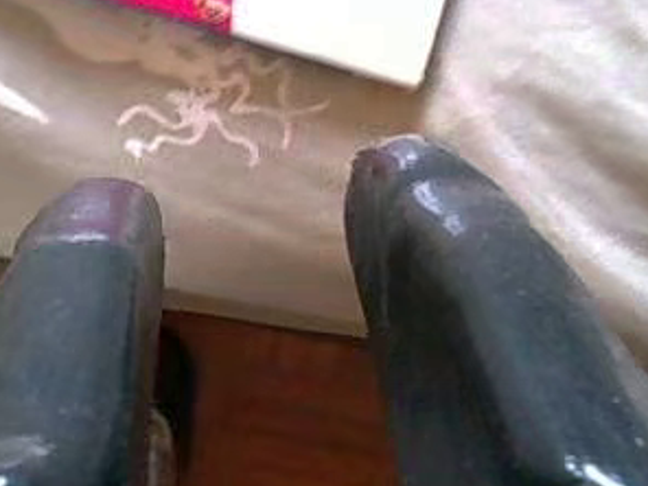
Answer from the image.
### Which is further into the scene, pixel (252, 40) or pixel (97, 314)?
pixel (252, 40)

### Has pixel (427, 86) got more than 370 mm of space between it and the camera?
no

### How far is pixel (285, 226) from where the picture was taken? (Unit: mm) Just the number.
246

### What distance separates pixel (342, 68) from the camera? (Unit: mm) Just the number.
234

### Pixel (239, 217) to pixel (252, 40), how far? (Unit: mm) Just the number.
49

